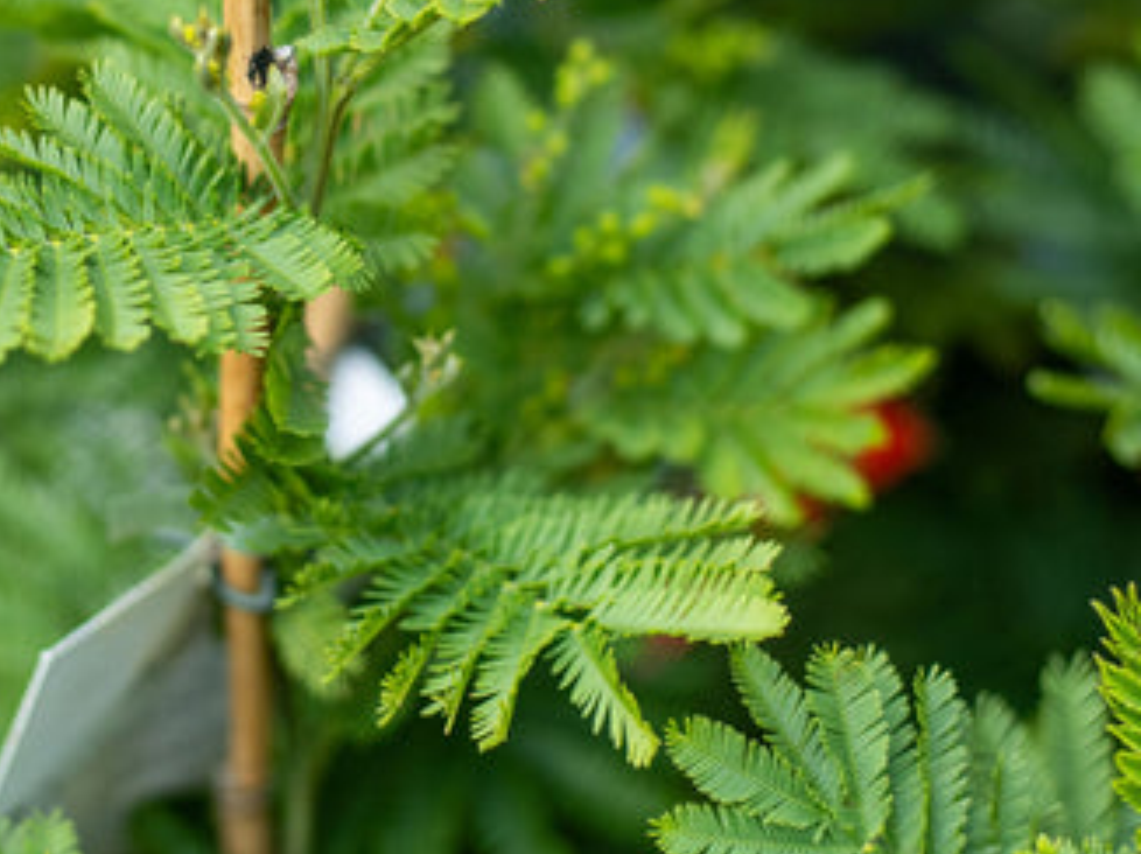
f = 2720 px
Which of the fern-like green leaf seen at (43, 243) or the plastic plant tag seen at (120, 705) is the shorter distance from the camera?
The fern-like green leaf, by the look of it.
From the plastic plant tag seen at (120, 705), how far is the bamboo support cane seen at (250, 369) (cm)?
approx 8.9 cm
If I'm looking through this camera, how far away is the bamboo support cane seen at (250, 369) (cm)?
Somewhere near 47.5 cm.
